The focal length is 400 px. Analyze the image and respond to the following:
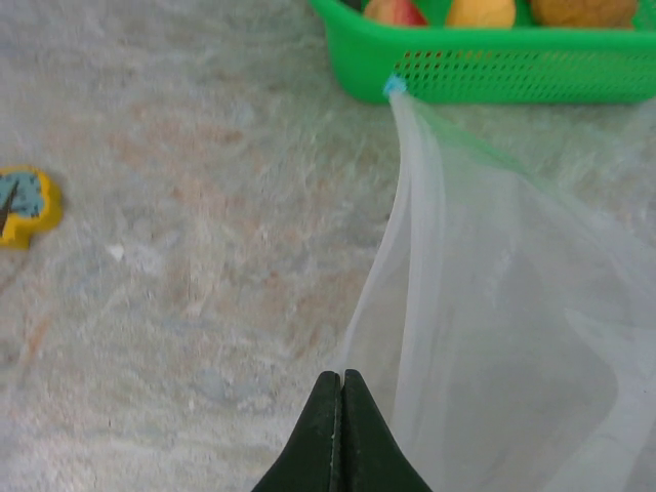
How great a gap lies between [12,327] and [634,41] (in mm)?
427

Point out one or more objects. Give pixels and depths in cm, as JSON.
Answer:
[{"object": "bag", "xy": [492, 308], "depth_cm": 27.8}, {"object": "basket", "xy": [492, 72], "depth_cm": 29.5}]

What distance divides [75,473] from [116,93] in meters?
0.263

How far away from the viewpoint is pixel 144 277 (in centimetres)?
26.0

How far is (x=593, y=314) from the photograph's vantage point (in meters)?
0.285

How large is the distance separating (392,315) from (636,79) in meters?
0.278

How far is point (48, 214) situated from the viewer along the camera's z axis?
0.257m

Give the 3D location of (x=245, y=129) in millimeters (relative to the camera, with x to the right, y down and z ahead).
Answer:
(-67, -91, 312)

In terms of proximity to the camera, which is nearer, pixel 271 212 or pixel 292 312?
pixel 292 312

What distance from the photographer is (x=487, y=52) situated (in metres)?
0.271

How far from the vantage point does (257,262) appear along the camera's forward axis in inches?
10.74

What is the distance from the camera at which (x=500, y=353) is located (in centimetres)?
26.7

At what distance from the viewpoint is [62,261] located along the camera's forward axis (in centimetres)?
25.8

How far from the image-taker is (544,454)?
0.246 m

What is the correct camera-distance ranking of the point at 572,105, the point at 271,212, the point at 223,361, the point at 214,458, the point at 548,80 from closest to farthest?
the point at 214,458, the point at 223,361, the point at 271,212, the point at 548,80, the point at 572,105

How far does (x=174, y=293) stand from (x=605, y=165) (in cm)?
35.9

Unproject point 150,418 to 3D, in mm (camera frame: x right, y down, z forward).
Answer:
(-105, 99, 230)

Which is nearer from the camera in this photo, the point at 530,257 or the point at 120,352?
the point at 120,352
